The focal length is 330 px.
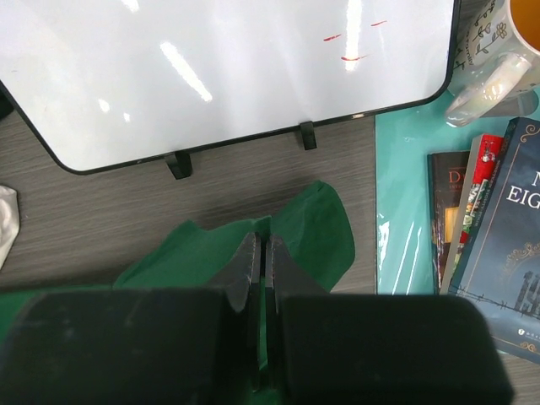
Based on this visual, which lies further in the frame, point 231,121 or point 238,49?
point 231,121

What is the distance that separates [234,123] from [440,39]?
0.668ft

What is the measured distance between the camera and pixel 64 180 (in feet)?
1.299

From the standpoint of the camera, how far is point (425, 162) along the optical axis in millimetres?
354

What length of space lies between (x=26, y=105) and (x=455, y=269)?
451mm

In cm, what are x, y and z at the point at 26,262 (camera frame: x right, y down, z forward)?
(-30.1, 7.5, 40.2)

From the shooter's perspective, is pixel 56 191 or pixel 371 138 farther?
pixel 56 191

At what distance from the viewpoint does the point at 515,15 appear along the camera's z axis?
28.3 cm

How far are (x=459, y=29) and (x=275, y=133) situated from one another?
0.682ft

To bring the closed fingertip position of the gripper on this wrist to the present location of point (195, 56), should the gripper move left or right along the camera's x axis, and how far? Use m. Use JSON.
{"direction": "left", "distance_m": 0.066}

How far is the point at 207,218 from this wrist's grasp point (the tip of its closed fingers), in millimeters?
240

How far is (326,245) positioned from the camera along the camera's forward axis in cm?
32.8

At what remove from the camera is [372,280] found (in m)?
0.363

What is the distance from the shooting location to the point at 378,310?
0.111 feet

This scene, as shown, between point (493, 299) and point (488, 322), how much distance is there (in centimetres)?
2.2

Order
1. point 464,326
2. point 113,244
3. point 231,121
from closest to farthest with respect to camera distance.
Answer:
point 464,326 < point 231,121 < point 113,244

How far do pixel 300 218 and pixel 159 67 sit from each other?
0.192 meters

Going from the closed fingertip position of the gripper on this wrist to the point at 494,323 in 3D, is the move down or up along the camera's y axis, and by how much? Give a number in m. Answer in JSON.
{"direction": "down", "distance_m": 0.094}

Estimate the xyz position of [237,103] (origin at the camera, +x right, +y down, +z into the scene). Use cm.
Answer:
(-3.3, -9.7, 32.4)

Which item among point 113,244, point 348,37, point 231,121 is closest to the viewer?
point 348,37

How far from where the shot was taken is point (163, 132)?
1.122ft

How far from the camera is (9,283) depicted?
404mm

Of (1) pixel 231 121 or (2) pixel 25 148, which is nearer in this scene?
(1) pixel 231 121

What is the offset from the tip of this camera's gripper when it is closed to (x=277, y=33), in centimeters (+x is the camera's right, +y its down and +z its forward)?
(0.8, -16.5, 13.6)

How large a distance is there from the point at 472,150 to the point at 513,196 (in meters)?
0.059

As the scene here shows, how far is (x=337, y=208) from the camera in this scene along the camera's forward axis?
339mm

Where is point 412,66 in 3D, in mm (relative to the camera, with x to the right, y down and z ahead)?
(130, -125, 303)
